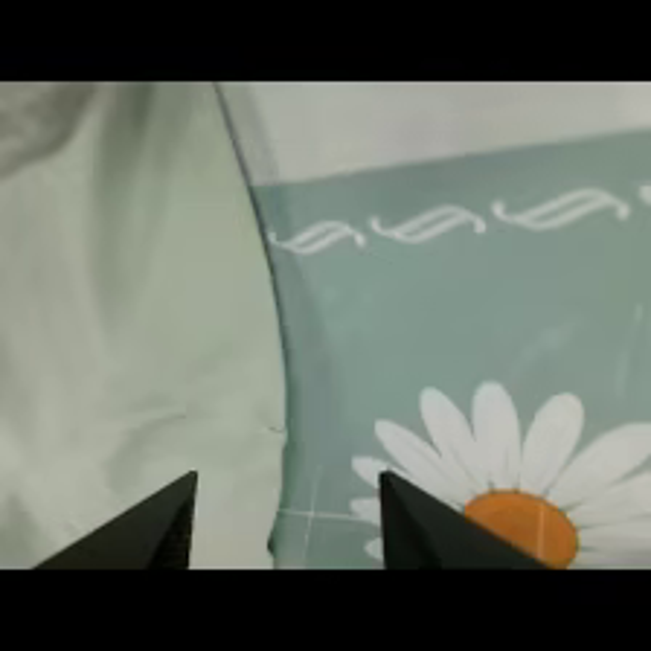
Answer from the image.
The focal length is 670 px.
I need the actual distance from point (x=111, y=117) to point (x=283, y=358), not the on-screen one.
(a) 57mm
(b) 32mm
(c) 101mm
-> c
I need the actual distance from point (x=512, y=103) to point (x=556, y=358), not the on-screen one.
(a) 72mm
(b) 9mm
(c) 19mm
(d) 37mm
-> a
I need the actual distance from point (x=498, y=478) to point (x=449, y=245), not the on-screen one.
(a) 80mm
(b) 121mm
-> a
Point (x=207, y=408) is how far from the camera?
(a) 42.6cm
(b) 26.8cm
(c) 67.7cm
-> b
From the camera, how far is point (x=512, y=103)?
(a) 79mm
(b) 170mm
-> b
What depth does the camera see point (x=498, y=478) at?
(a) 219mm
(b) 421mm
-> a
